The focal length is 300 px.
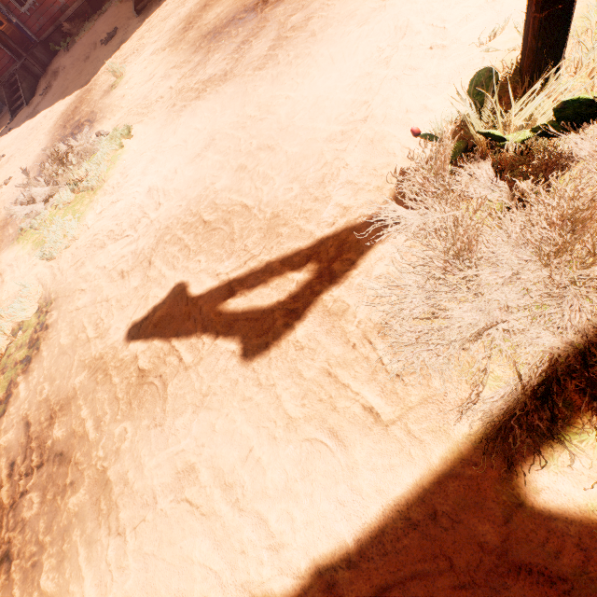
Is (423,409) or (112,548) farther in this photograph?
(112,548)

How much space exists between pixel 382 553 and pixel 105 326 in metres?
2.82

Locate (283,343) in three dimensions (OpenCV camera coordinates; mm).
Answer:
(-95, 280, 1851)

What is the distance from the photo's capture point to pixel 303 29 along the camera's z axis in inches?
143

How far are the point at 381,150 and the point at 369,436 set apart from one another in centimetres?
191

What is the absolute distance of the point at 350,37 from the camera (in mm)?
3043

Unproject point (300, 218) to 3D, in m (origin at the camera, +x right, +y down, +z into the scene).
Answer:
(0.02, -0.60, 2.25)

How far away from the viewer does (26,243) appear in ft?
15.9

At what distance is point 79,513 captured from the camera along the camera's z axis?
79.5 inches

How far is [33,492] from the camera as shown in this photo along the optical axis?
232cm

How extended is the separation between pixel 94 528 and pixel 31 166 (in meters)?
8.71

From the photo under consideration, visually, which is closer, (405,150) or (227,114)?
(405,150)

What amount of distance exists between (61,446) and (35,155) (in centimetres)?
838

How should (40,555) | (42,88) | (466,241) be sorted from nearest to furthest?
(466,241) → (40,555) → (42,88)

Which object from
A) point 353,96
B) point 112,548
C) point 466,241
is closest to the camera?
point 466,241

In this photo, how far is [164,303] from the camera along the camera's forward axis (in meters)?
2.59

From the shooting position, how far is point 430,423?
1.33 meters

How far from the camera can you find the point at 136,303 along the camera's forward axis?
9.09 ft

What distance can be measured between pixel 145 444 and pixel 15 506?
1410 mm

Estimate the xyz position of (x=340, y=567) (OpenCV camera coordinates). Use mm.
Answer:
(172, 1116, 1238)

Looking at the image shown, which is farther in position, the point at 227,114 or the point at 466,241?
the point at 227,114

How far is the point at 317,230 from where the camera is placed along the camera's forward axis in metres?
2.12

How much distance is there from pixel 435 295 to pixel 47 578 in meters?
2.88
